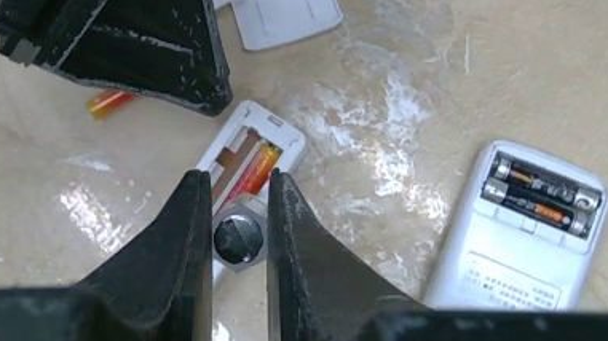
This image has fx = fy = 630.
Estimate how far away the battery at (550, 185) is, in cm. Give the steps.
Real size ~ 4.5 cm
Edges: (493, 164), (599, 203)
Size in the image = sqrt((599 - 493)**2 + (203 - 164)**2) = 113 px
Depth = focal length * real size / size in the image = 630 * 4.5 / 113 = 25.1 cm
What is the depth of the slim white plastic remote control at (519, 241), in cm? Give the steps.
Real size ~ 5.4 cm
Edges: (455, 217), (588, 267)
Size in the image = sqrt((588 - 455)**2 + (267 - 217)**2) = 142 px
Depth = focal length * real size / size in the image = 630 * 5.4 / 142 = 24.0 cm
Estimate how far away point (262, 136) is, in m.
0.27
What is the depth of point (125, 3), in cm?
20.7
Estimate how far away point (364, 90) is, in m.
0.29
